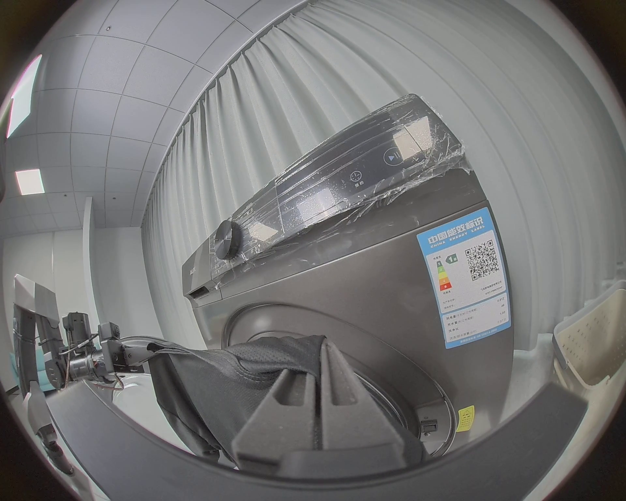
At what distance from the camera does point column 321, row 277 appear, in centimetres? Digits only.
17.7
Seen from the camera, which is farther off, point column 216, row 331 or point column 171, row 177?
point column 171, row 177
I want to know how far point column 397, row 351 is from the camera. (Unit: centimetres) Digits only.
14.8
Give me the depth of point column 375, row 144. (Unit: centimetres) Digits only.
13.4
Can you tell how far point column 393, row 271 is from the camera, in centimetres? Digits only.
14.2
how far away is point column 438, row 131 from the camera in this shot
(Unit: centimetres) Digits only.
10.3
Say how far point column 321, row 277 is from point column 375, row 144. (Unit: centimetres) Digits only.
14.1
